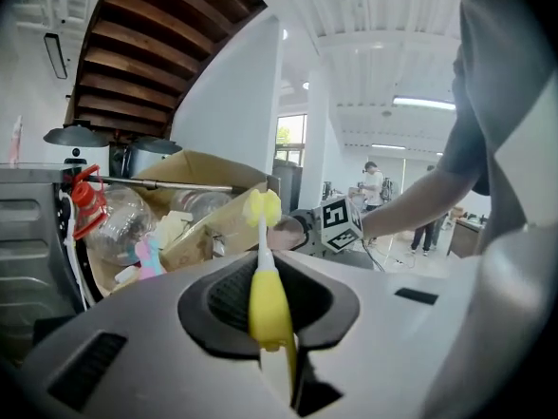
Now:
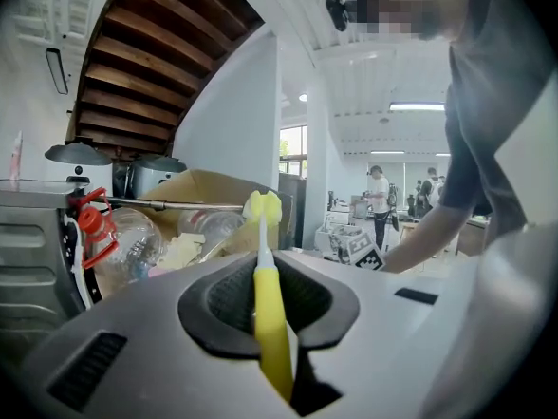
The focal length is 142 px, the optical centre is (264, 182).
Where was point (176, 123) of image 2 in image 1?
[174, 107]
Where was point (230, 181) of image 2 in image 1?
[221, 163]
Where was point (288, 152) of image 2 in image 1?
[289, 140]
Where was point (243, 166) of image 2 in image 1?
[238, 150]
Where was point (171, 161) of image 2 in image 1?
[168, 144]
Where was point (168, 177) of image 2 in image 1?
[163, 158]
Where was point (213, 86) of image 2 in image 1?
[213, 70]
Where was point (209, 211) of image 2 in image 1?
[199, 191]
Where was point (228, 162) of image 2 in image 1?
[224, 146]
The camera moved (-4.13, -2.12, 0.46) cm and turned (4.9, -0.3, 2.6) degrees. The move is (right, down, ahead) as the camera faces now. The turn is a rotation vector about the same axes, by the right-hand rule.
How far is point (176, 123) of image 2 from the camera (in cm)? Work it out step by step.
Match in image 1: (174, 107)
Lens distortion: too large to triangulate
Depth ≈ 157.0 cm
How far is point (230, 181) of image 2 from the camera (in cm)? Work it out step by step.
Match in image 1: (221, 163)
Lens distortion: small
Corrected for the turn = (221, 163) rotated by (-4.9, 0.3, -2.6) degrees = (222, 177)
Disparity in x = 222 − 230 = -8 px, too small to triangulate
Depth ≈ 65.4 cm
